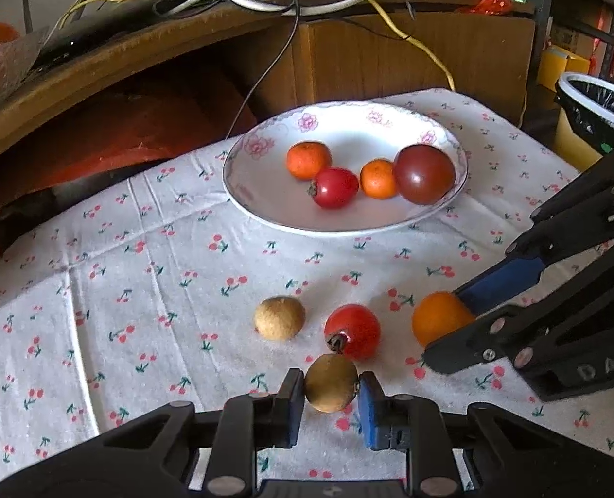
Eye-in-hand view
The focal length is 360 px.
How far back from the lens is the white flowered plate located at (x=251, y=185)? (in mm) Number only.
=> 272
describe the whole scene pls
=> A table with a cherry-print cloth has a white floral-rimmed plate holding small orange and red round items, with more small round items on the cloth. One black gripper at the bottom has a tan ball between its fingers, and another black gripper at the right is at an orange one. Behind the table there are loose cables, a wooden surface and a bin with a black liner.
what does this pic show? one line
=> Two black grippers handling small round fruit-like items on a patterned tablecloth, next to a plate with more of them.
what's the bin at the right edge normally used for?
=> It's normally used for collecting trash.
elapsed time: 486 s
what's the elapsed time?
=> The elapsed time is 486 s.
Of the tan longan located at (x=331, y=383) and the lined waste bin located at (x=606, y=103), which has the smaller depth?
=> tan longan
